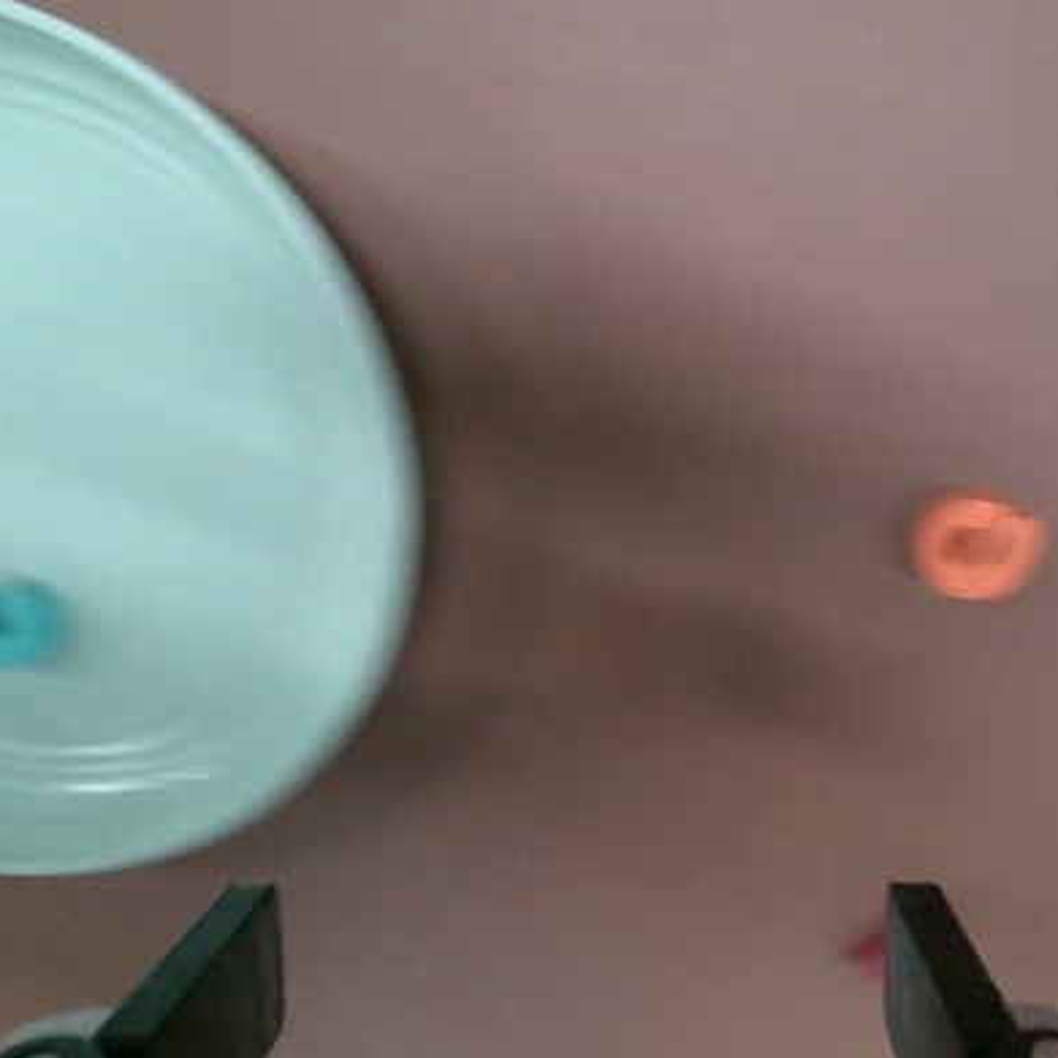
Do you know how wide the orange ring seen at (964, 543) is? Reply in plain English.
Side to side, the width of the orange ring seen at (964, 543) is about 3.5 cm.

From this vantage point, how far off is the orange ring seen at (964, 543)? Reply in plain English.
In camera coordinates, the orange ring seen at (964, 543) has a depth of 24.9 cm.

